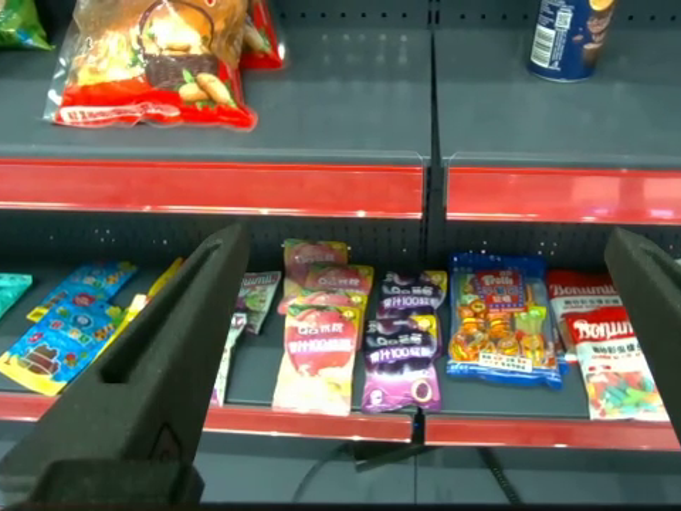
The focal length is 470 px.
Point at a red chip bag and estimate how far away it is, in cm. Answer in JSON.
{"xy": [264, 47], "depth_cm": 47.3}
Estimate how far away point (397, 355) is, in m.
0.677
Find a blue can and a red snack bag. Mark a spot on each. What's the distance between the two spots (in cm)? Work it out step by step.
Blue can: at (573, 56), depth ~ 43.4 cm
Red snack bag: at (151, 56), depth ~ 37.8 cm
Difference in the image plane ~ 36.3 cm
Depth difference = 43.4 - 37.8 = 5.6 cm
Distance = sqrt(difference in the image plane**2 + depth difference**2) = sqrt(36.3**2 + 5.6**2) = 36.7 cm
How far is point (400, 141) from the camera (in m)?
0.372
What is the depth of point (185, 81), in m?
0.380
